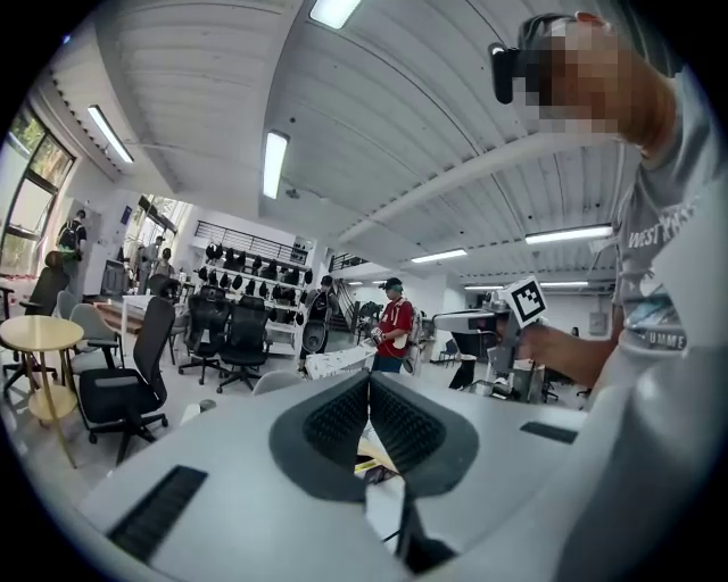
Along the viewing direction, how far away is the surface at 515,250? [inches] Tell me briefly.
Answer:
The surface at 515,250 has a depth from the camera of 110.1 inches.
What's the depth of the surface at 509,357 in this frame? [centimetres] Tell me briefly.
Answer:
The distance between the lens and the surface at 509,357 is 22.5 centimetres.
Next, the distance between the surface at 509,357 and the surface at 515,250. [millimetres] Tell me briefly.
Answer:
The 3D distance between the surface at 509,357 and the surface at 515,250 comes to 3924 millimetres.
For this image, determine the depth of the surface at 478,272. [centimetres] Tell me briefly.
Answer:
Along the camera's viewing axis, the surface at 478,272 is 454.2 centimetres out.
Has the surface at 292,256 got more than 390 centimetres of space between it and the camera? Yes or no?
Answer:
yes
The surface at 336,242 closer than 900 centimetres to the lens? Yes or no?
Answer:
yes
